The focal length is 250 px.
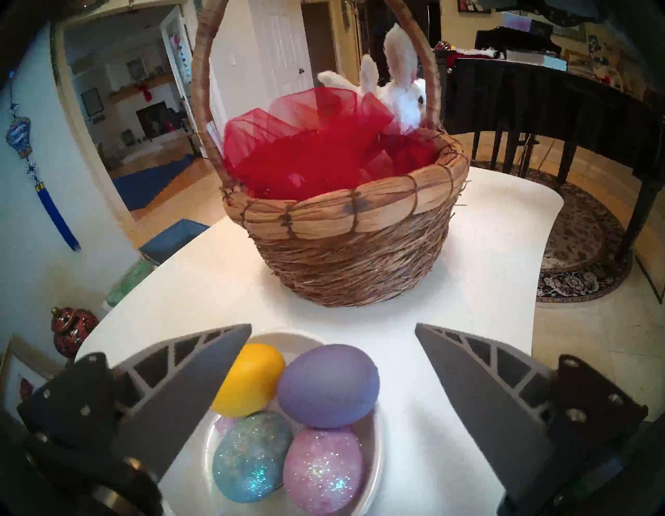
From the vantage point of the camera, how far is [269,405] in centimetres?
15.1

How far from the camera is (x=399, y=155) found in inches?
10.20

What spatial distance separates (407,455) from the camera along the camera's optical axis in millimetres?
150

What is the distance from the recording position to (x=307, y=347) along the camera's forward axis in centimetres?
17.3

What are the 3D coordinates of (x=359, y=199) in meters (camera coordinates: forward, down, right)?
(0.159, -0.038, 0.017)

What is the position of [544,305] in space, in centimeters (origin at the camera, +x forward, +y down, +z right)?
(106.3, 22.0, 99.7)

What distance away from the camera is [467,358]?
75mm

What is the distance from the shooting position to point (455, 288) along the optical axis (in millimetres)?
250

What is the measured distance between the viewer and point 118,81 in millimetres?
3525

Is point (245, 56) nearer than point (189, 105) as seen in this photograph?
Yes

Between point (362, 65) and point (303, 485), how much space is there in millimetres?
337

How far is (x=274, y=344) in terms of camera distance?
17.9 centimetres

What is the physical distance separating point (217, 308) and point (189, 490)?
0.178 metres

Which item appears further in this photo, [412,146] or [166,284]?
[166,284]

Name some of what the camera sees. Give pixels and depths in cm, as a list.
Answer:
- yellow egg (251, 378): 13.8 cm
- glittered pink egg (321, 468): 10.4 cm
- plain purple egg (330, 385): 11.4 cm
- glittered blue egg (251, 455): 11.8 cm

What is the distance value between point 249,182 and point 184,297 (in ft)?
0.585

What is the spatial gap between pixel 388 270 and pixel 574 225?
2.016m

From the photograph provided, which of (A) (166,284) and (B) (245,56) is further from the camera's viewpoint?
(B) (245,56)
